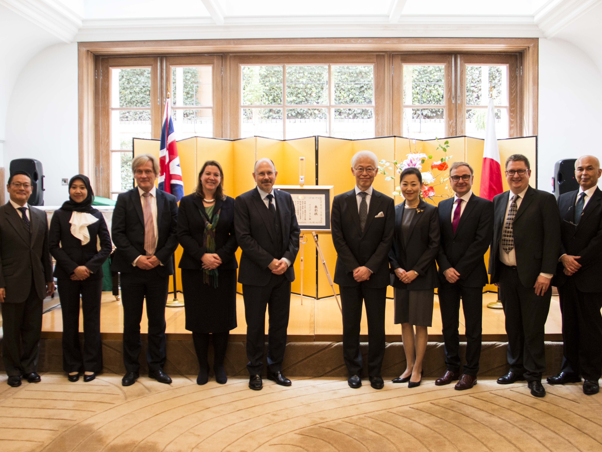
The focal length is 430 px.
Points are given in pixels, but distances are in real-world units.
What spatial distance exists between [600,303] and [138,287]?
11.0 ft

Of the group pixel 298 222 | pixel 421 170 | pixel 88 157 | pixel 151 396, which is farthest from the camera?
pixel 88 157

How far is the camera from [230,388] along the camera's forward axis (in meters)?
3.25

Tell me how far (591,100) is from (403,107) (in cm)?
256

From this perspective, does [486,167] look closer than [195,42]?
Yes

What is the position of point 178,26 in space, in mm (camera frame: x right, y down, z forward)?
(-1733, -2830, 6154)

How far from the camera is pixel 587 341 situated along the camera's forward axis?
10.3 feet

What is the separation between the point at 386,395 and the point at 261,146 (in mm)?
3234

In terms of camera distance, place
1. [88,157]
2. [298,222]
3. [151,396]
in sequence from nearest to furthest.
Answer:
[151,396] < [298,222] < [88,157]

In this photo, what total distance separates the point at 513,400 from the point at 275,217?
2.11 m

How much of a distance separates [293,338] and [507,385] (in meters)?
1.66

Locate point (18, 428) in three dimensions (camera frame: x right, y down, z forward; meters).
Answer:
(-1.75, 1.25, 2.68)

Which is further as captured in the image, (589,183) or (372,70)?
(372,70)

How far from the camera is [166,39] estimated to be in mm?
6275

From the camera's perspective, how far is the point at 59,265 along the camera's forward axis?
3.27 meters

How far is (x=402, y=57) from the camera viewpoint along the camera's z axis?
6.41 m

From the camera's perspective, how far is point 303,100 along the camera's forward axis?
21.4ft

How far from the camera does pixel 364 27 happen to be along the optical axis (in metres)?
6.08

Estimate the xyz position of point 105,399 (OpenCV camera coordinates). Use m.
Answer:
(-1.37, 1.22, 3.06)

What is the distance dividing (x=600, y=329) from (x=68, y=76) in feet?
23.0

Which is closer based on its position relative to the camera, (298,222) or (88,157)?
(298,222)

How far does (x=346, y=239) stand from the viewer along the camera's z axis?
3.26 metres

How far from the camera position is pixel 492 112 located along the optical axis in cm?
510
